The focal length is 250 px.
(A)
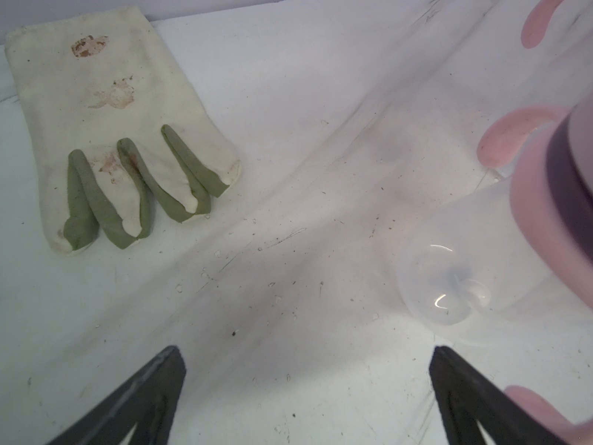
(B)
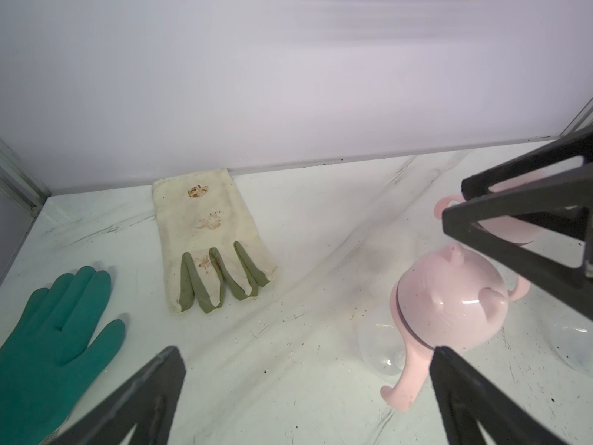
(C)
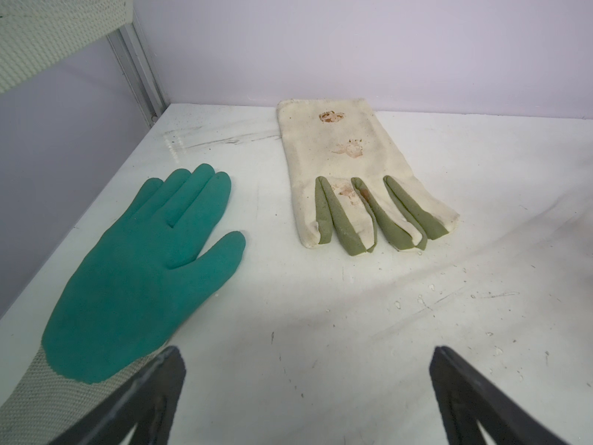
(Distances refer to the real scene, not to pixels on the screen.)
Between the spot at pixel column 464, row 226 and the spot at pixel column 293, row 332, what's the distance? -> roughly 18.5 cm
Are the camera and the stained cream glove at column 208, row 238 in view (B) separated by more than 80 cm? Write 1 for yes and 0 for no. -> 0
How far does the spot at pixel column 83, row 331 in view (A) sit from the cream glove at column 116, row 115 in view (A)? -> roughly 16.3 cm
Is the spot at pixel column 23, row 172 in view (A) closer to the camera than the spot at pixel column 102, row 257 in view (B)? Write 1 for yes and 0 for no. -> 1
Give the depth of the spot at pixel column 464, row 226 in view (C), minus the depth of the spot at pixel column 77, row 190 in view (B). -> -25.0 cm
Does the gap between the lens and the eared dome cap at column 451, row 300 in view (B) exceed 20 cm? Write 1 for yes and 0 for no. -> 0
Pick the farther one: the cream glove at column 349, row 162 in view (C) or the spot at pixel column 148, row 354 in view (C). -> the cream glove at column 349, row 162 in view (C)
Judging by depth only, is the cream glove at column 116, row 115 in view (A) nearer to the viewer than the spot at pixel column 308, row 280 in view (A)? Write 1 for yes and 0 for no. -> 0
